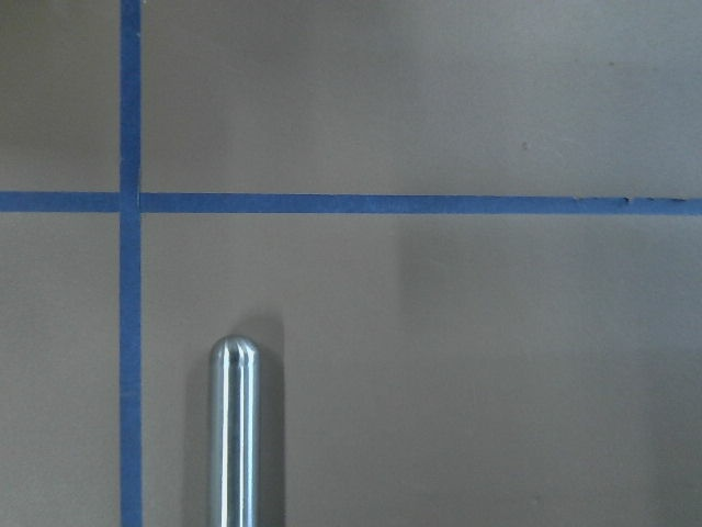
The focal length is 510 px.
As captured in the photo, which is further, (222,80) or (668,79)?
(668,79)

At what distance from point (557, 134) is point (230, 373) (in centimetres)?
21.6

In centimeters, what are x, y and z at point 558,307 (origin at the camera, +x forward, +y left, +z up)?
(27.9, -11.3, -2.3)

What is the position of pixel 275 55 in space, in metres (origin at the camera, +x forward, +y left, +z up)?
(0.264, 0.039, 0.109)

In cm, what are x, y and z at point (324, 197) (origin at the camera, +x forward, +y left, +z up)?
(26.4, 1.4, 3.6)

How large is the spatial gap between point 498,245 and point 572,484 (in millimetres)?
135

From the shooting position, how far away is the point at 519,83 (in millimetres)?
282

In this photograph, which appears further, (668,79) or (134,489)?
(668,79)

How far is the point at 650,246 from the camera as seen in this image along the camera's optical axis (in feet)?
0.95

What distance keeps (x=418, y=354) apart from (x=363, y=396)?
36 mm

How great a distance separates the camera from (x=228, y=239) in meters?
0.26

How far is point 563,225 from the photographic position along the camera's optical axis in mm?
282

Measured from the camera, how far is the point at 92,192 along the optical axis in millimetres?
248

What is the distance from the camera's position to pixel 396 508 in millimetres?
261

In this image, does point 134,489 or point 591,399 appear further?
point 591,399

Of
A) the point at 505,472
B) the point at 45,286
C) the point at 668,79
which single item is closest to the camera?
the point at 45,286

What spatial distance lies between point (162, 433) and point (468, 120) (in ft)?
0.74

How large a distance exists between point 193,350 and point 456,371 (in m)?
0.14

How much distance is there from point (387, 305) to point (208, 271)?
92 mm

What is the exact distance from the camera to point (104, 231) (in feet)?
0.81

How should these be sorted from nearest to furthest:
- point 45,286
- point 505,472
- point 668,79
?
point 45,286 < point 505,472 < point 668,79

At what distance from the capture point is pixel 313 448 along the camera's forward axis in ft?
0.84

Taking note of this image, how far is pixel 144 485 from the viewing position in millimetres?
244
